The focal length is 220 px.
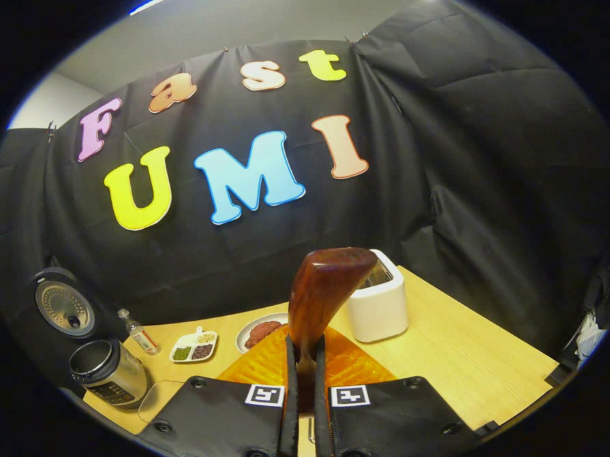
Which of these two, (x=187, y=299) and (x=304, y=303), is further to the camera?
(x=187, y=299)

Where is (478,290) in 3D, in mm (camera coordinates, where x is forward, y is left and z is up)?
(617, -681, -273)

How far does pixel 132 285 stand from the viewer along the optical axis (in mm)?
681

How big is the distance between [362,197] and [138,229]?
2.999ft

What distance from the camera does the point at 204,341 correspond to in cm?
51.4

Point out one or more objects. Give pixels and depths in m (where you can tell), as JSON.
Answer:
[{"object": "small bottle", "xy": [141, 335], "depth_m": 0.439}, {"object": "wooden table", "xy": [469, 365]}, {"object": "cooker", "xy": [108, 373]}, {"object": "chopstick holder", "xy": [382, 310], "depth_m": 0.372}]

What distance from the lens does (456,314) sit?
1.211 feet

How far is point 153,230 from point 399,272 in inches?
32.89

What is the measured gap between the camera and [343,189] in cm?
82.5

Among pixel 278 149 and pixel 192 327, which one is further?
pixel 278 149

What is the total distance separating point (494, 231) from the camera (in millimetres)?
588

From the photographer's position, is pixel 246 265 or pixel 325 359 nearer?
pixel 325 359

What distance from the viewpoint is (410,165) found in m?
0.840

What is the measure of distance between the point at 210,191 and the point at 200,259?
0.941 ft

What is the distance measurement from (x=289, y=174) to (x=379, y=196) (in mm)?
390

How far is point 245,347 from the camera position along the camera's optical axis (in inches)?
18.19

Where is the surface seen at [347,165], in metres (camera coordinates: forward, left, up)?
(0.835, -0.170, 0.292)

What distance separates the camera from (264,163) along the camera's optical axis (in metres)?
0.764
